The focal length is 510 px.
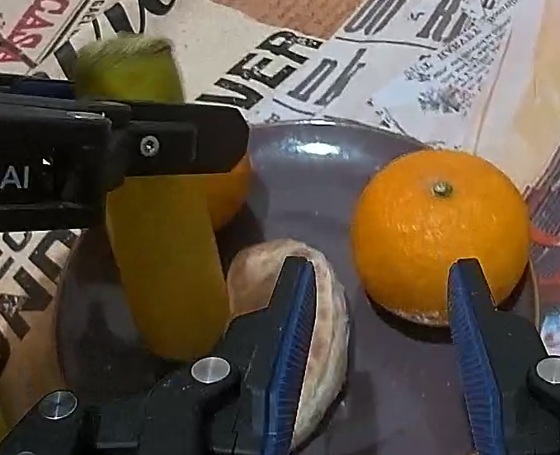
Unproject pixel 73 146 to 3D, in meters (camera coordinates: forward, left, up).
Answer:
(0.083, 0.036, 0.013)

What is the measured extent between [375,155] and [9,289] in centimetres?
20.2

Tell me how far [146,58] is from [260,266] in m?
0.09

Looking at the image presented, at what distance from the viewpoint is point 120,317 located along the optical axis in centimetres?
20.8

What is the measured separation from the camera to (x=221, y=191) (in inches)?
8.34

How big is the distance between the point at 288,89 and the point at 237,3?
0.11m

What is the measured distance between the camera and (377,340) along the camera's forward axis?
0.19 m

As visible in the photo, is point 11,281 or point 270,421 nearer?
point 270,421

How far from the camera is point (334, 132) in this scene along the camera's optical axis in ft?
0.84

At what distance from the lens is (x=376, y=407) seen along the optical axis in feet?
0.57

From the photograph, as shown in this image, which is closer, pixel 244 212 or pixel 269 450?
pixel 269 450

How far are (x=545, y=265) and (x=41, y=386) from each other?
0.735 ft

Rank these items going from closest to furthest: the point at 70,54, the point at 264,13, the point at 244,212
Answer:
the point at 244,212
the point at 70,54
the point at 264,13

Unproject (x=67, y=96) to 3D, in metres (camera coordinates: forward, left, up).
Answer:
(0.155, 0.072, 0.040)

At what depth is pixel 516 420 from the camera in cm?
6.9

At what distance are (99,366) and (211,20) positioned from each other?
276 mm

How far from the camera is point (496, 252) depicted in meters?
0.16

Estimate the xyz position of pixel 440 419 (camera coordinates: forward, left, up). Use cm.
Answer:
(16.0, -5.1, -6.7)

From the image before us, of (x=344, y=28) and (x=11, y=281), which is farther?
(x=344, y=28)

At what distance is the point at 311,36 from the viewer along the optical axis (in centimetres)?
34.1

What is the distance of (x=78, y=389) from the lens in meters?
0.17

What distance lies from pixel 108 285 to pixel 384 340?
119 millimetres

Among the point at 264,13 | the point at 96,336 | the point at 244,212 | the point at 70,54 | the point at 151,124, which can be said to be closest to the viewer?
the point at 151,124
